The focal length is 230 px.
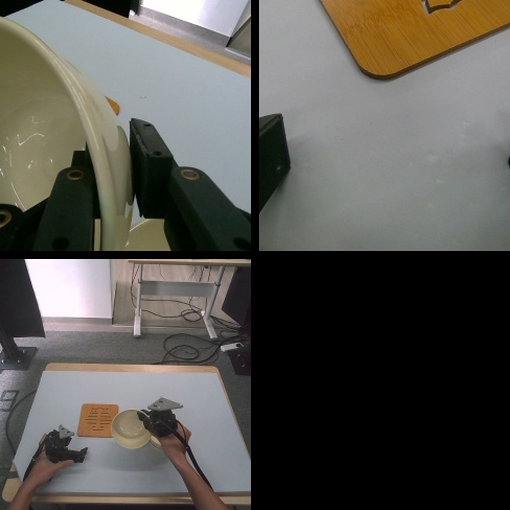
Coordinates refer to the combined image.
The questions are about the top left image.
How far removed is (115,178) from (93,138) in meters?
0.015

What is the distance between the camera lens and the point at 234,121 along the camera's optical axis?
1.013ft

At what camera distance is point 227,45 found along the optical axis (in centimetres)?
178.8

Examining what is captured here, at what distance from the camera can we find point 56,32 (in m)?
0.411

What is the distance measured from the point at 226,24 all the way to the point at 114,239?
1953 mm

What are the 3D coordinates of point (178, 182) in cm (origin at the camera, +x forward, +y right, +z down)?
(6.8, 1.5, 1.7)

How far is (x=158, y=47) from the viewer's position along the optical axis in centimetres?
41.0

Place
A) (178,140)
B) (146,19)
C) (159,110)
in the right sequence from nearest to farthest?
(178,140)
(159,110)
(146,19)

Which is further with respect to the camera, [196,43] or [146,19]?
[146,19]

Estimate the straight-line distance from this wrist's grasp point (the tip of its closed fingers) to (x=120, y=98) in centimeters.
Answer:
20.4

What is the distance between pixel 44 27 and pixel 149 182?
43.4cm

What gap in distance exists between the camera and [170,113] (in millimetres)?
304

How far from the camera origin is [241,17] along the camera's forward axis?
1668 millimetres

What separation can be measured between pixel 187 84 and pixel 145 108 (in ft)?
0.289

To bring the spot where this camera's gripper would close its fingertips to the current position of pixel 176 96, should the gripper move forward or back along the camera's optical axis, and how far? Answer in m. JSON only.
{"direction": "forward", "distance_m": 0.215}

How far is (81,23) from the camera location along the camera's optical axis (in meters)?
0.444

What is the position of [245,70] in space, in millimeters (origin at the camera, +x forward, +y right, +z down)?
(424, 208, -97)

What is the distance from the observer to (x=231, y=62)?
17.23 inches

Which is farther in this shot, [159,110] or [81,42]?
[81,42]

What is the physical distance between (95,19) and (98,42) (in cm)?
9.2

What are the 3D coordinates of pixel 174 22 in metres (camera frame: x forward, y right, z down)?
(1.921, 0.394, -0.848)

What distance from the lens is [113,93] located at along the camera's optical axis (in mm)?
316

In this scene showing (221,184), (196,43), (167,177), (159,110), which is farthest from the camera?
(196,43)

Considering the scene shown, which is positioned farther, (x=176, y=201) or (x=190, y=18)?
(x=190, y=18)

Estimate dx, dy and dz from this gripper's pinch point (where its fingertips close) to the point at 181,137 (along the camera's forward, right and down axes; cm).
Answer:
(16.7, 7.0, 0.8)

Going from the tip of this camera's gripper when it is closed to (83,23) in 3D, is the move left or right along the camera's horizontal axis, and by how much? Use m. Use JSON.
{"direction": "left", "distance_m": 0.080}
